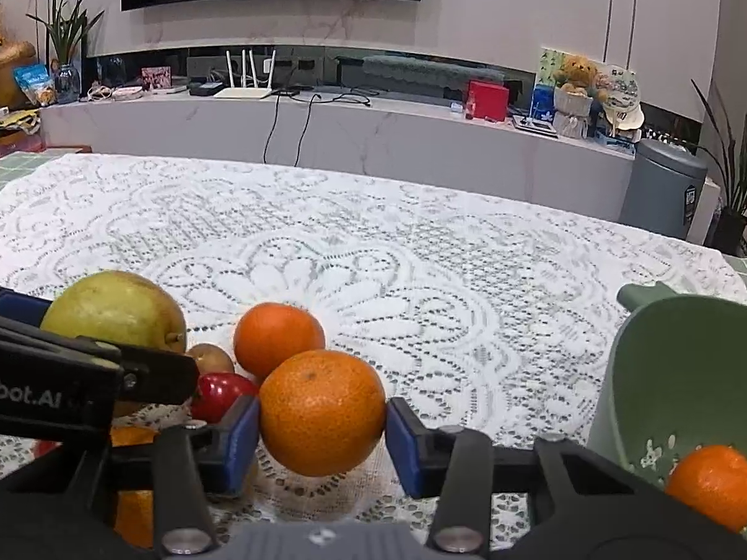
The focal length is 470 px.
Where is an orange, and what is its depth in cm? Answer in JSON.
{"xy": [322, 404], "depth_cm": 13.4}
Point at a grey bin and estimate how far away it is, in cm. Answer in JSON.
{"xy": [666, 177], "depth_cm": 105.8}
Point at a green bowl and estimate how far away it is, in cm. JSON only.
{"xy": [700, 370], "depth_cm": 16.9}
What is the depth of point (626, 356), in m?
0.147
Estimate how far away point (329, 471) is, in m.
0.136
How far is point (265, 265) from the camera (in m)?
0.337
